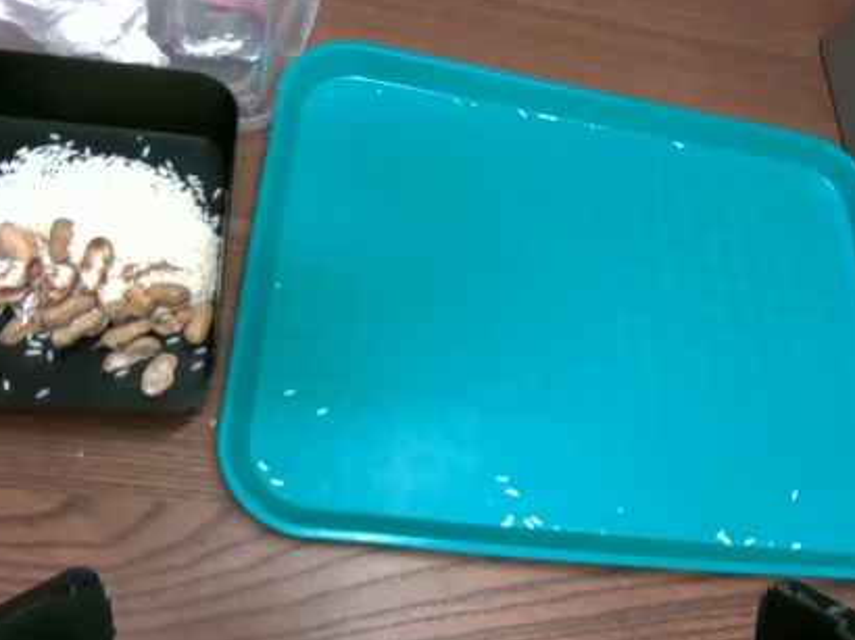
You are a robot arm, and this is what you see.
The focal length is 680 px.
what's the side-to-side gap from the fingers to the teal tray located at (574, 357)
I need it in meters. Round it.

0.08 metres right.

What's the depth of the teal tray in this frame in meters? Round it.

0.39 metres.

